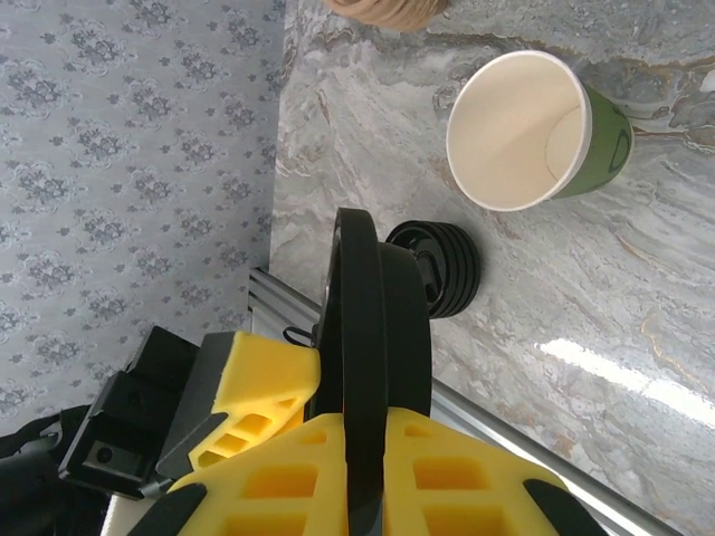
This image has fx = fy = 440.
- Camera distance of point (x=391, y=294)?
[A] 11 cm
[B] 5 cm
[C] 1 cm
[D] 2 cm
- [A] 11 cm
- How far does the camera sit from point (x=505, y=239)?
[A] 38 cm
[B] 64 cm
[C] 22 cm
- [A] 38 cm
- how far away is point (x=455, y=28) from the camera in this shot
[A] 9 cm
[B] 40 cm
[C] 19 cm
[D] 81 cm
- [B] 40 cm
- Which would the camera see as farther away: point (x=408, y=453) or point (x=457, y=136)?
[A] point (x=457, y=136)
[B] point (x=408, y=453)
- [A] point (x=457, y=136)
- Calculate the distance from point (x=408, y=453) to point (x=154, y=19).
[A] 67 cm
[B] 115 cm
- [A] 67 cm
